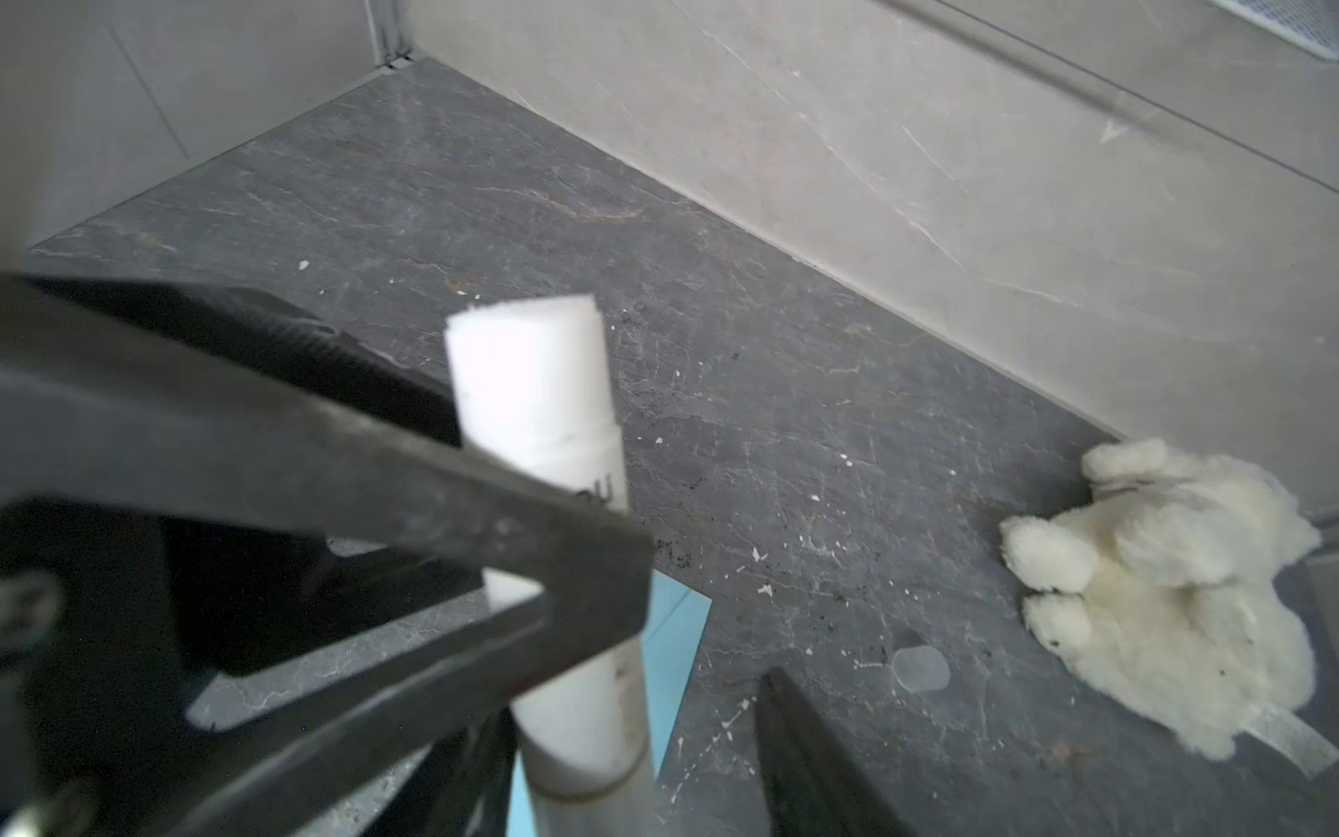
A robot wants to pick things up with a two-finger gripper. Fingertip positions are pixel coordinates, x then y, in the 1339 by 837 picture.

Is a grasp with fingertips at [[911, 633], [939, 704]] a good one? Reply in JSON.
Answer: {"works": true}

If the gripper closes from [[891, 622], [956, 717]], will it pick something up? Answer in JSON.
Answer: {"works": true}

